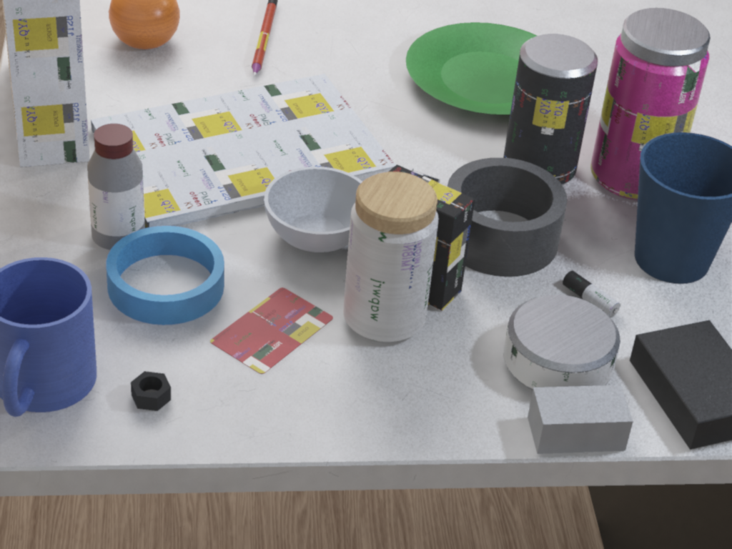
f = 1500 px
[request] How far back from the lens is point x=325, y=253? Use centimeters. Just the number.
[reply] 123
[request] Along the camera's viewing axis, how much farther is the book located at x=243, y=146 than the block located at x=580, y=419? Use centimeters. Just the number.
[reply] 25
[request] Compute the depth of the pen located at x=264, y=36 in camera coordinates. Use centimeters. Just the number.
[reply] 146
